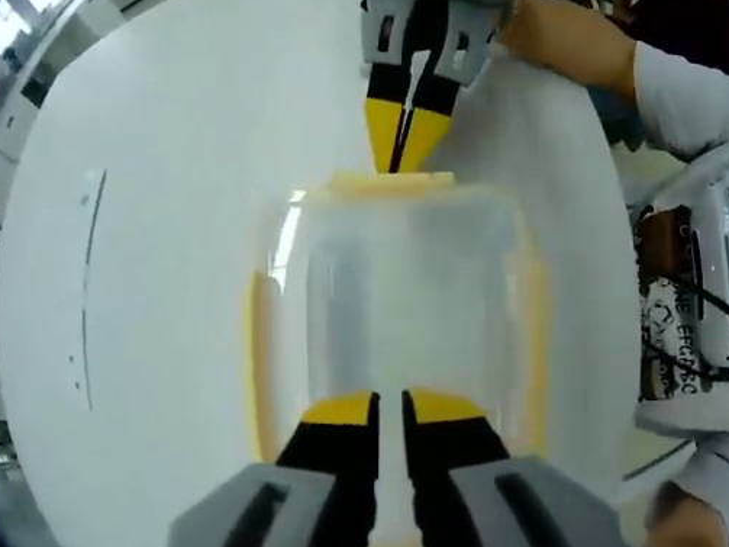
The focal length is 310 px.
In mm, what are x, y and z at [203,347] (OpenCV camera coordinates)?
(-133, 63, 223)

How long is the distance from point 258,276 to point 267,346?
53 mm

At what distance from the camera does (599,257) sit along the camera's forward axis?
0.198m

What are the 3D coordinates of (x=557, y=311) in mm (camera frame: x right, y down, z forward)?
(144, 31, 197)

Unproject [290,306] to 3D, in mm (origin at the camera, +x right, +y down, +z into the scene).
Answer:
(-54, 25, 220)

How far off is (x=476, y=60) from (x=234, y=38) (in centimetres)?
32.4

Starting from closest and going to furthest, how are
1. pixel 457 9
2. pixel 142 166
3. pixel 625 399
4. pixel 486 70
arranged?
pixel 457 9 < pixel 625 399 < pixel 486 70 < pixel 142 166

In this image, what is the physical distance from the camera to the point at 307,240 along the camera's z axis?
226 millimetres

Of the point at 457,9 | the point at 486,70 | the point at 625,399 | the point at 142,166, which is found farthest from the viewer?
the point at 142,166

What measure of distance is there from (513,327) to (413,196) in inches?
4.80

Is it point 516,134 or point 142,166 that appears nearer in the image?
point 516,134

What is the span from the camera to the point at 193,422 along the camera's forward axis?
21.5cm

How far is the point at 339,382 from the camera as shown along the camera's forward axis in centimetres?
20.8

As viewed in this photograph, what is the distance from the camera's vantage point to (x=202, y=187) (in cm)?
24.5

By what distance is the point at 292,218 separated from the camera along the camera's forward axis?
0.755 ft

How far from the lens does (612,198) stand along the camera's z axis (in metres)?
0.202

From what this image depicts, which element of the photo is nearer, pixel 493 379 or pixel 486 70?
pixel 493 379

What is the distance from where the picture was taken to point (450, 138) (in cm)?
22.6

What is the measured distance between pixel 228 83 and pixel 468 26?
0.850 ft

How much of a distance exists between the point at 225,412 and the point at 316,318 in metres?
0.115

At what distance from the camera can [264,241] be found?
0.230 m

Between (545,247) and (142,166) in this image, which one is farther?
(142,166)
